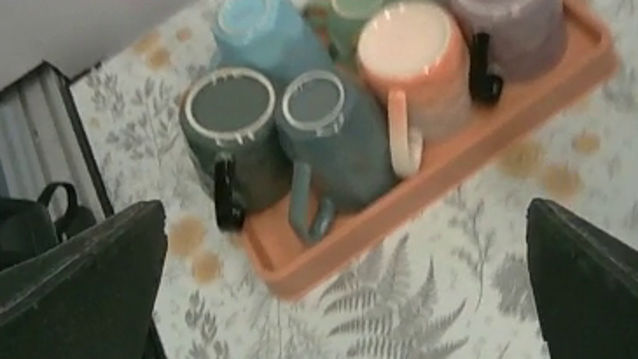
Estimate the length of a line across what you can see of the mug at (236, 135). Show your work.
Real size: about 11.8 cm
Endpoints: (215, 71), (261, 209)
Size in the image = sqrt((261 - 215)^2 + (209 - 71)^2) = 145 px
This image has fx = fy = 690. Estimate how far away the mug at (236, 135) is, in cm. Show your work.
Depth = focal length * real size / size in the image = 690 * 11.8 / 145 = 56.2 cm
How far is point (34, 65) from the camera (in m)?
0.791
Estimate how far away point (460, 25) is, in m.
0.534
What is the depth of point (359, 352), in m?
0.526
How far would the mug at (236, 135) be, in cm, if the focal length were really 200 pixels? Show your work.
Depth = focal length * real size / size in the image = 200 * 11.8 / 145 = 16.3 cm
